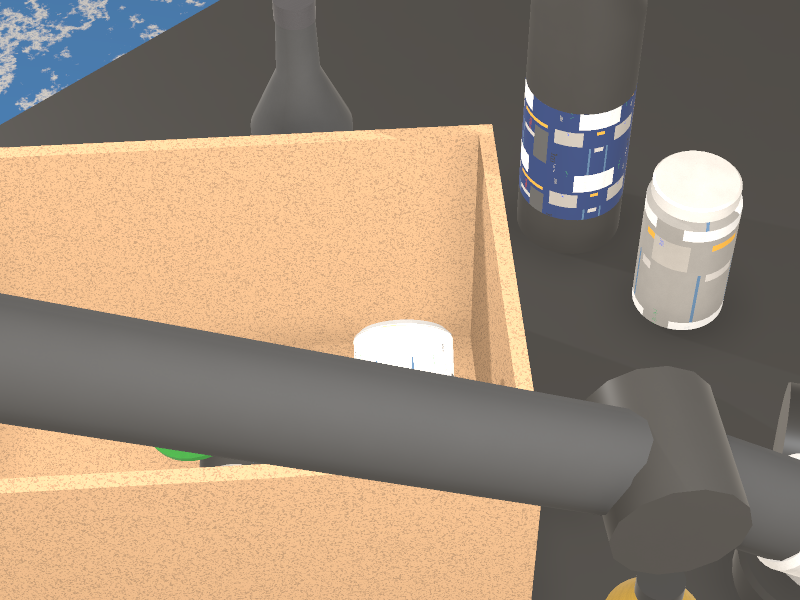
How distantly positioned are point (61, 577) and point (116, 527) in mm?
65

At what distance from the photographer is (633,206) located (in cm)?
143.0

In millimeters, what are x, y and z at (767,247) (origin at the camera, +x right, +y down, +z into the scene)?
(311, -44, 1396)

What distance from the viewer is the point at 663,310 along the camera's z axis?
51.75 inches

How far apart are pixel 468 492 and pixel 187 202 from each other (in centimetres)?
58.4

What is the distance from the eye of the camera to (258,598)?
1.06 m

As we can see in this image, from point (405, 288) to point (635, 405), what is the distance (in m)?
0.59

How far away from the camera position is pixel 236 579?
104.1cm

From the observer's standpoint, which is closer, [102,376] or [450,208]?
[102,376]

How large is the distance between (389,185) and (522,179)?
208 mm

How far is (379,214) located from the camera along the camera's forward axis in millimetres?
1217

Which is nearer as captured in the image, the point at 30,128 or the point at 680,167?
the point at 680,167

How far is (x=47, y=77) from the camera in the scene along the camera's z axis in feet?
9.54

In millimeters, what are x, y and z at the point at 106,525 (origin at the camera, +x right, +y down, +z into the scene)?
(-176, 135, 989)

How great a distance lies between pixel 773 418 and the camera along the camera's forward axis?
50.08 inches

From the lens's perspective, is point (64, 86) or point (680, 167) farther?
point (64, 86)

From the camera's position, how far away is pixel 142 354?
0.59 meters
